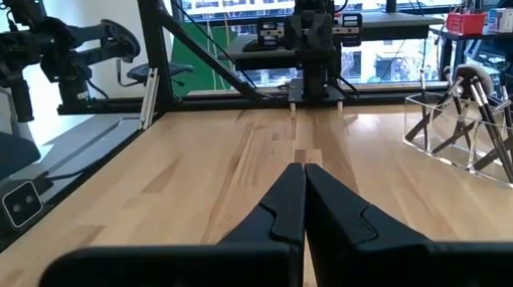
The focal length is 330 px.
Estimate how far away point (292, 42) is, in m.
0.564
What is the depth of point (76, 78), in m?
0.765
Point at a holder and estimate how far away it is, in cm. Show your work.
Position in the image: (457, 142)
Opposite edges: (463, 169), (478, 110)
Size in the image = sqrt((478 - 463)^2 + (169 - 110)^2) = 61 px
True size ≈ 8.6 cm
Distance = focal length * true size / size in the image = 330 * 8.6 / 61 = 46.5 cm
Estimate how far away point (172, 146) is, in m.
0.592
